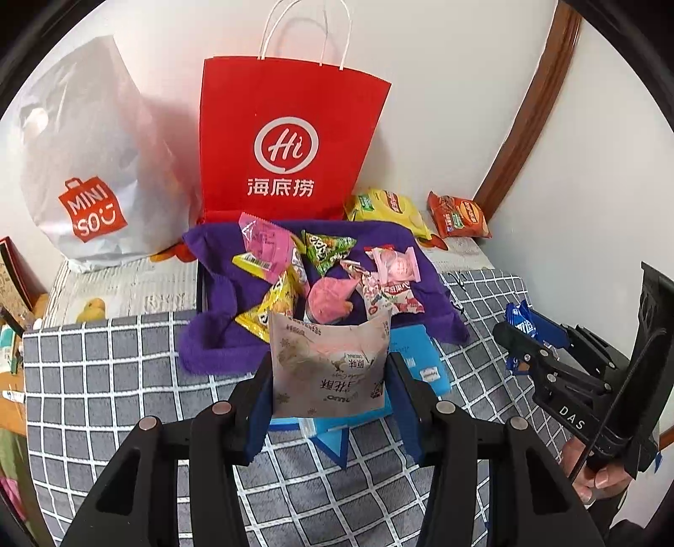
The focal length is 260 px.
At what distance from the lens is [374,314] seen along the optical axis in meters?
0.314

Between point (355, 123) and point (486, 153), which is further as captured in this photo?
point (486, 153)

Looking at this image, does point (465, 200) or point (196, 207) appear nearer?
point (196, 207)

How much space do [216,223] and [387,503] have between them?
41.4cm

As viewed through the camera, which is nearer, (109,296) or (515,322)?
(515,322)

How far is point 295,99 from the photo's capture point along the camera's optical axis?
0.241 metres

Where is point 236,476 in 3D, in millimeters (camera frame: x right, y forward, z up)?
(-89, 187, -174)

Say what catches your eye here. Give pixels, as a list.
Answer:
- grey checked cover [105, 378]

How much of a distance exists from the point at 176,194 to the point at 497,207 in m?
0.764

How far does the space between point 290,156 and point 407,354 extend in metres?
0.281

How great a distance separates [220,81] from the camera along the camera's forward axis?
19.3cm

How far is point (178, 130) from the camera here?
290mm

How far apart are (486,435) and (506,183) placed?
0.734 metres

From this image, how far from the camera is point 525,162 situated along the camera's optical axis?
0.483m

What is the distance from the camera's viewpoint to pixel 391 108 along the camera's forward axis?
1.249 feet

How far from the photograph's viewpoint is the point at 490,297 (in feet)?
1.457

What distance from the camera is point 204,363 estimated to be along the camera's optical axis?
0.229m

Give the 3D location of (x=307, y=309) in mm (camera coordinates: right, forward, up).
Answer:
(-27, 286, -19)
